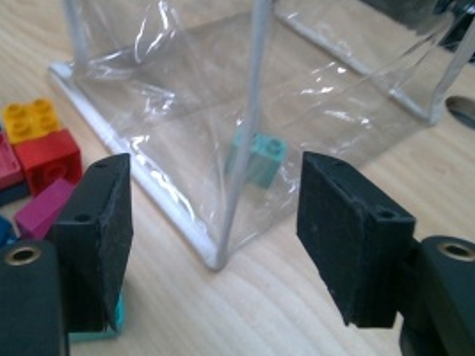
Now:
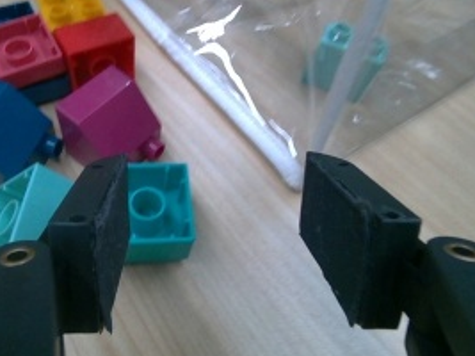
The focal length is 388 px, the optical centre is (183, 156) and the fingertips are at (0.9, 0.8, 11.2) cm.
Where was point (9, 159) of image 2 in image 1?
out of view
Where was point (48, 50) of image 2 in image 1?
[10, 164]
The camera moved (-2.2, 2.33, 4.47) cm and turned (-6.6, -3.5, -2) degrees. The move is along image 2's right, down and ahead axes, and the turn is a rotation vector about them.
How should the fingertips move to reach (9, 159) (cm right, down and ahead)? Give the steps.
Match in image 1: out of view, so can't triangulate
Estimated depth: about 14.6 cm
Right of the camera = (x - centre x) * depth / focal length = (9 - 183) * 14.6 / 388 = -6.5 cm
Down from the camera = (y - centre y) * depth / focal length = (159 - 156) * 14.6 / 388 = 0.1 cm
From the fingertips = (right, down, depth) - fingertips = (-6.5, 0.1, 14.6) - (0.9, 0.8, 11.2) = (-7.4, -0.7, 3.4) cm
Between the fingers? no
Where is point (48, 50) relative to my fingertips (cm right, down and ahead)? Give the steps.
Match in image 1: (10, 164)
Lens distortion: small
Corrected for the turn = (10, 164) rotated by (6.6, 3.5, 2) degrees = (38, 114)
Disparity in y = 114 - 50 = 64 px
Pixels from centre = 114 - 156 = -42 px
Depth = (focal length * move down - pixels from centre * move ahead) / disparity = (388 * 2.33 - (-42) * 4.47) / 64 = (904.04 - (-187.74)) / 64 = 1091.78 / 64 = 17.1 cm
Right of the camera = (x - centre x) * depth / focal length = (48 - 183) * 17.1 / 388 = -5.9 cm
Down from the camera = (y - centre y) * depth / focal length = (50 - 156) * 17.1 / 388 = -4.7 cm
From the fingertips = (right, down, depth) - fingertips = (-5.9, -4.7, 17.1) - (0.9, 0.8, 11.2) = (-6.8, -5.5, 5.9) cm
Between the fingers? no
